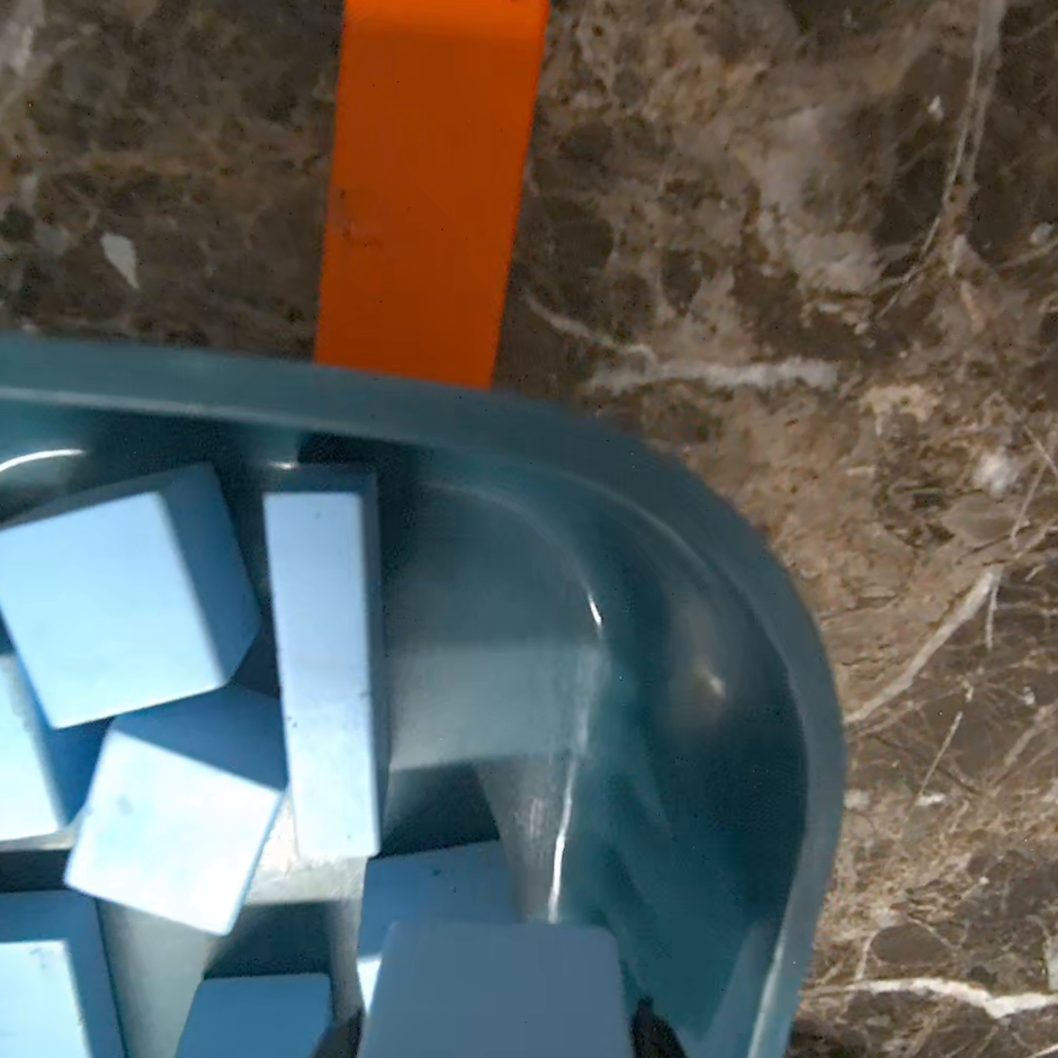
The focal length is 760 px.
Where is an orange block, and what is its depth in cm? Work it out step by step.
Pixel: (441, 28)
Edges: (334, 153), (522, 181)
Span in the image = √((522 − 334)² + (181 − 153)²) = 190 px
Real span ≈ 2.9 cm
Depth = focal length × real span / span in the image = 760 × 2.9 / 190 = 11.6 cm
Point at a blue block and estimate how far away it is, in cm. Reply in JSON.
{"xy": [119, 582], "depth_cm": 11.3}
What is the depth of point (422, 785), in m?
0.161
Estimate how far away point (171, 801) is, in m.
0.125
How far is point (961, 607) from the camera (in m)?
0.161
